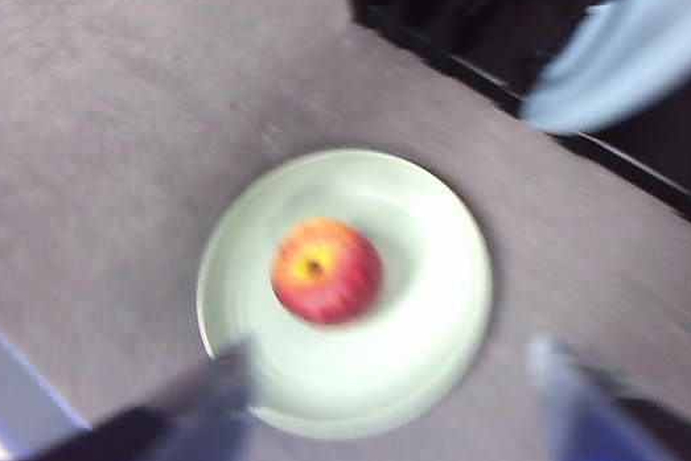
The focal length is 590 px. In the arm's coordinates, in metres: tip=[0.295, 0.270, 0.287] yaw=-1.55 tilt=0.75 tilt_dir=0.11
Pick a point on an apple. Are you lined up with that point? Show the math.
Apple: at (328, 267)
Where the gripper would land if lowered vertically: (427, 430)
Gap right in the image ≈ -0.058 m
Gap up in the image ≈ 0.090 m
Image right, in the arm's axes = (cos(yaw), sin(yaw)) = (cos(-1.55), sin(-1.55)) = (0.021, -1.000)
Image up, in the arm's axes = (-sin(yaw), cos(yaw)) = (1.000, 0.021)
Move = gap right × image right + gap up × image up = -0.058 × (0.021, -1.000) + 0.090 × (1.000, 0.021) = (0.089, 0.060) m
Goal = tip + move = (0.295, 0.270) + (0.089, 0.060) = (0.384, 0.330) m
Length of the move = √(0.089² + 0.060²) = 0.107 m
Lined up (within 0.02 m)? 0.107 ≥ 0.02, so no
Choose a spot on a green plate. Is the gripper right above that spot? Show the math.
Green plate: at (319, 373)
Where the gripper would land if lowered vertically: (427, 430)
Gap right in the image ≈ -0.074 m
Gap up in the image ≈ 0.037 m
Image right, in the arm's axes = (cos(yaw), sin(yaw)) = (cos(-1.55), sin(-1.55)) = (0.021, -1.000)
Image up, in the arm's axes = (-sin(yaw), cos(yaw)) = (1.000, 0.021)
Move = gap right × image right + gap up × image up = -0.074 × (0.021, -1.000) + 0.037 × (1.000, 0.021) = (0.035, 0.075) m
Goal = tip + move = (0.295, 0.270) + (0.035, 0.075) = (0.330, 0.345) m
Length of the move = √(0.035² + 0.075²) = 0.083 m
Lined up (within 0.02 m)? 0.083 ≥ 0.02, so no
